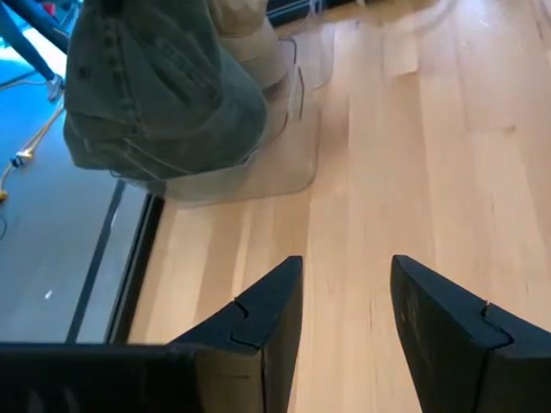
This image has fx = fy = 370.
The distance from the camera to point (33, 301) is 206.9 cm.
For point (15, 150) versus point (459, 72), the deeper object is point (15, 150).
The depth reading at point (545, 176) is 33.7 cm.
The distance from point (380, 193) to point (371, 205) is 1.8 cm.
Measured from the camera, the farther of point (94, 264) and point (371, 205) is point (94, 264).
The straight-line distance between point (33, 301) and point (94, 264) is 41.3 cm.
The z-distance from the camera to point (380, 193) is 41.5 cm.
